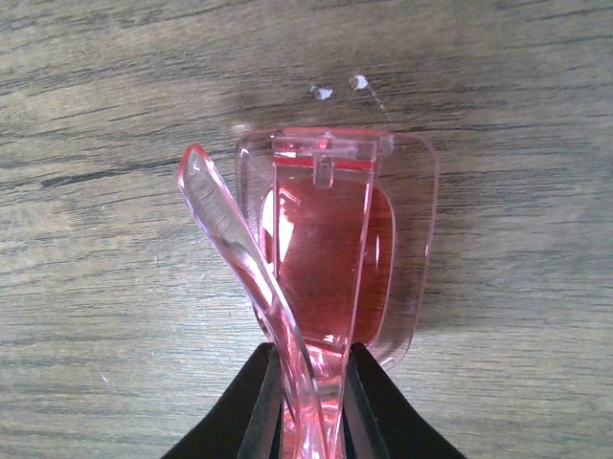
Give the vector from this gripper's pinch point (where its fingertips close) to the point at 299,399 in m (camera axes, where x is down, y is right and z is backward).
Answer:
(0.016, -0.003, -0.016)

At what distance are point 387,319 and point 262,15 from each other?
0.254 feet

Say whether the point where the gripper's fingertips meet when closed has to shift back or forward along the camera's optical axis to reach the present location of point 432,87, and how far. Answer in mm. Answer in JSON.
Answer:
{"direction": "back", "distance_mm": 19}

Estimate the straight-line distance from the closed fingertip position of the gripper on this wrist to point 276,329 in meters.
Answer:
0.014

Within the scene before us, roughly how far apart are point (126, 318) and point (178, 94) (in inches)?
2.87

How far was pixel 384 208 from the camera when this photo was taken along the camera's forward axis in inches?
3.42

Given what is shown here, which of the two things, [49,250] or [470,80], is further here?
[49,250]

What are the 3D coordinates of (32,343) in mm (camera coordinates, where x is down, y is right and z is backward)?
(41, -97, -131)

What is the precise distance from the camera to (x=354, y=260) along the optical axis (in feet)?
0.302

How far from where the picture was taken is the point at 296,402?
111 millimetres

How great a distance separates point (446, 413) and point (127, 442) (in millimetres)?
120

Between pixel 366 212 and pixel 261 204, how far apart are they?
0.026m

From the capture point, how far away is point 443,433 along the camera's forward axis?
0.112 metres

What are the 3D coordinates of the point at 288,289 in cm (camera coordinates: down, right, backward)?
(1.6, -0.4, -9.8)

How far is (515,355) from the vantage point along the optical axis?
0.097 meters

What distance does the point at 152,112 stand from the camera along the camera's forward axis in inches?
3.51

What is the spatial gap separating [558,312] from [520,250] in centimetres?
2.0

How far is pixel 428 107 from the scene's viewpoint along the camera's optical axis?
0.077 m

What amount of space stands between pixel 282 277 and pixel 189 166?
3.6 cm

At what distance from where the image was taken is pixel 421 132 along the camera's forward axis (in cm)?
8.0

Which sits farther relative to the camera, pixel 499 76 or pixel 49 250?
pixel 49 250

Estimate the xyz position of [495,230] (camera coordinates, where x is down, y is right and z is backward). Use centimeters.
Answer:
(0.0, 4.4, -8.5)

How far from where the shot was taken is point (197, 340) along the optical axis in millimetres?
116

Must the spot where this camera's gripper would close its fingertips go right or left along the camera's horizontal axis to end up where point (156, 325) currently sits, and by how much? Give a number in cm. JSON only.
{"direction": "left", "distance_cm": 4.8}

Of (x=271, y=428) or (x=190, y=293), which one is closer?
(x=271, y=428)
